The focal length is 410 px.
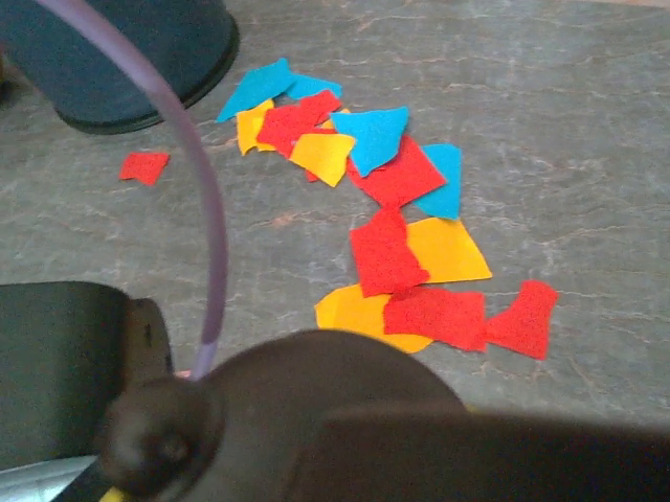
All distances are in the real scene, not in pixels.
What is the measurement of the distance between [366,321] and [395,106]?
0.213 m

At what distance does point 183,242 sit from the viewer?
35.2cm

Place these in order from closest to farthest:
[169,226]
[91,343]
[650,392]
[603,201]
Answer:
[91,343], [650,392], [603,201], [169,226]

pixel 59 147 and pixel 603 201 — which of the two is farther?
pixel 59 147

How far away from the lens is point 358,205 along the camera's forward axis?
34.1cm

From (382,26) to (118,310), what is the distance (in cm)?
44.8

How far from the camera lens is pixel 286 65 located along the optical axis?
0.436m

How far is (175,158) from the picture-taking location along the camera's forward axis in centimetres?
40.2

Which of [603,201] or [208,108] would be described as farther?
[208,108]

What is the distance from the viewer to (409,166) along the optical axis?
0.348 m

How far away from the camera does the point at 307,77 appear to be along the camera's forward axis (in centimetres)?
42.4

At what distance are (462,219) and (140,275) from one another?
10.54 inches

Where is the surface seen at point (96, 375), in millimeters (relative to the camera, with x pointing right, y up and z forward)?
(-49, -26, 83)

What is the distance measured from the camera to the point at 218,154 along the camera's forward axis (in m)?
0.394

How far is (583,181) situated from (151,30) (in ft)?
1.287

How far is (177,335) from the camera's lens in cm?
31.1

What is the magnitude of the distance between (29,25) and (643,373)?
51.7 cm

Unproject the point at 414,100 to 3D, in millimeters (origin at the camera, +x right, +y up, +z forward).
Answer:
(71, 139, 386)

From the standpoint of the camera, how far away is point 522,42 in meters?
0.401

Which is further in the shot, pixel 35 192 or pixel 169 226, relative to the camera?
pixel 35 192

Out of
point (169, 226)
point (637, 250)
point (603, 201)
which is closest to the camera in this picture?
point (637, 250)

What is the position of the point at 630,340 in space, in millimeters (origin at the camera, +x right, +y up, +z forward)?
(186, -59, 259)

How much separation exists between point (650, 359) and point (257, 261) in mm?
278
